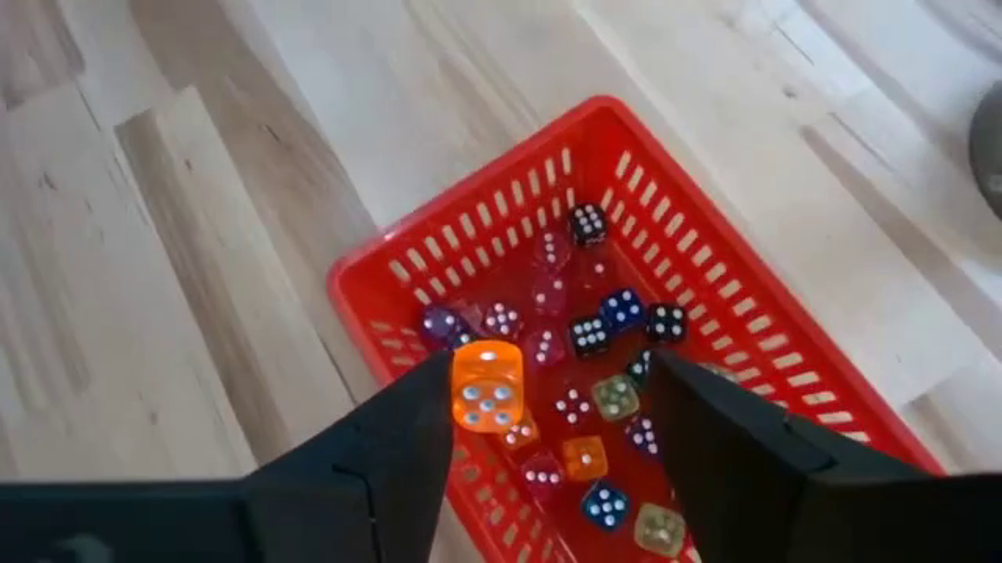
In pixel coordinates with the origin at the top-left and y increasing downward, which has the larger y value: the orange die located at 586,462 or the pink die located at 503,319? the orange die
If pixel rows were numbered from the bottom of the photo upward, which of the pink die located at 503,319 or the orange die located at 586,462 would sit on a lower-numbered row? the orange die
